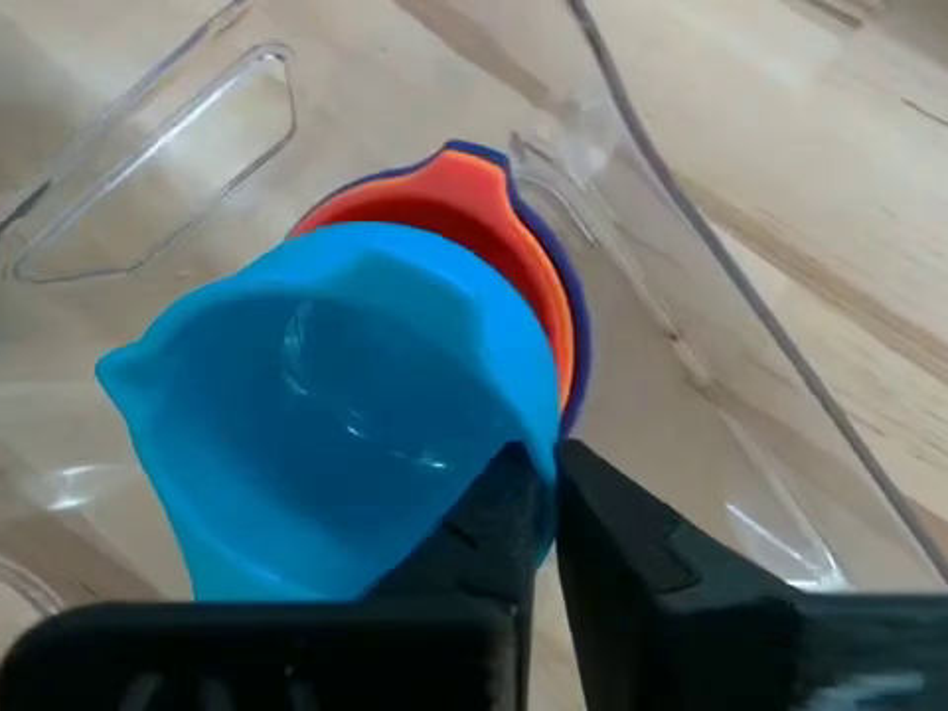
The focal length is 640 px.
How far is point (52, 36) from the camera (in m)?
0.239
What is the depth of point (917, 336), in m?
0.183
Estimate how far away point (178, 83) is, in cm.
22.9
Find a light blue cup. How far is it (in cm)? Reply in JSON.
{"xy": [326, 386], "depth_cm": 12.5}
